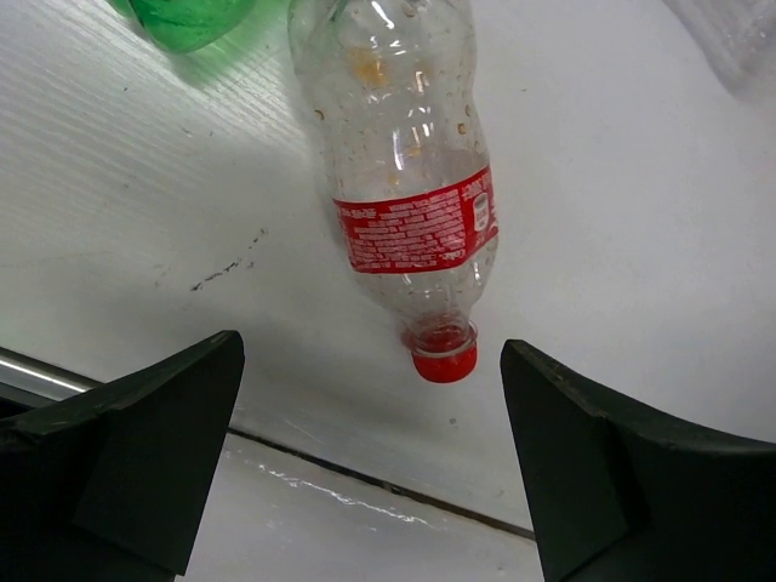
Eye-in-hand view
Question: Is the red label to your left, gripper-wise? (Y/N)
Answer: N

Question: Is the green bottle to your left, gripper-wise? (Y/N)
Answer: Y

